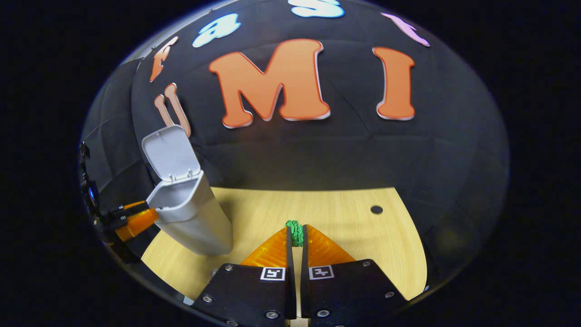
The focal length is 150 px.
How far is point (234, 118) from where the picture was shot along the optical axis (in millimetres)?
400

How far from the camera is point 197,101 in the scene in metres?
0.37

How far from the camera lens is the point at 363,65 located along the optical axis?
25.4 cm

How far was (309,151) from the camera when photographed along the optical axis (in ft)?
1.48

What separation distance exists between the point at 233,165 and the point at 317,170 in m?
0.31

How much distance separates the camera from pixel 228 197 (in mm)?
607

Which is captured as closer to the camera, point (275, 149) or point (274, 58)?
point (274, 58)

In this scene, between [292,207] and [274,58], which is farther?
[292,207]

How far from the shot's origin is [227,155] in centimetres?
50.5

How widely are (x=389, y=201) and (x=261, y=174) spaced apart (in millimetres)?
521

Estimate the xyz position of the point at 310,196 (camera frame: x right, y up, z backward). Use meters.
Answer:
(0.075, -0.132, -0.569)

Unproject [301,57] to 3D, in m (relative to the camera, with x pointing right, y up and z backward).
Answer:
(0.026, 0.310, -0.266)

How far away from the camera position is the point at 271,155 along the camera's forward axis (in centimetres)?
48.0

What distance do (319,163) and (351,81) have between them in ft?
1.01

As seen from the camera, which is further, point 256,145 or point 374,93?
point 256,145

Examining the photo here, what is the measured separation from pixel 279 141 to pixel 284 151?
0.139 ft

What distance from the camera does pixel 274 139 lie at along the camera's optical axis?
17.21 inches

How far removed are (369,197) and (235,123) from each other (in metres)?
0.57

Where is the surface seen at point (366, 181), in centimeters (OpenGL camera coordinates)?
(28.5, -6.3, -49.9)

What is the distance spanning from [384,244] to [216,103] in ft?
2.34

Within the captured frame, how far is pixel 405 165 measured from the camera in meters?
0.42
